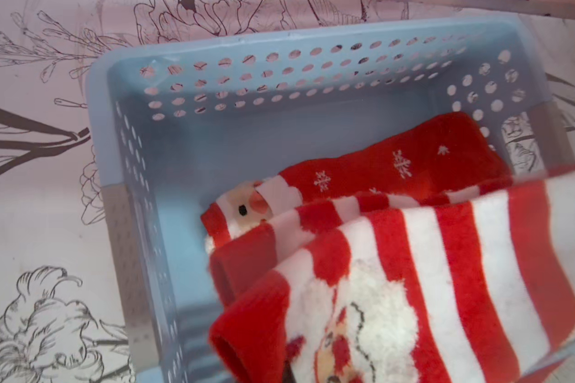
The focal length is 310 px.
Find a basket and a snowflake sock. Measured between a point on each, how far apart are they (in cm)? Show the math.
Basket: pixel (198, 109), depth ≈ 22.0 cm
Snowflake sock: pixel (435, 159), depth ≈ 26.1 cm
Gap in the image plane ≈ 19.5 cm
Depth gap = 26.1 − 22.0 = 4.1 cm
Distance = √(gap in the image plane² + depth gap²) = √(19.5² + 4.1²) = 19.9 cm
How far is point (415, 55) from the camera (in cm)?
22.6
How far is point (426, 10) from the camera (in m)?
0.318
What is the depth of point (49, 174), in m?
0.214
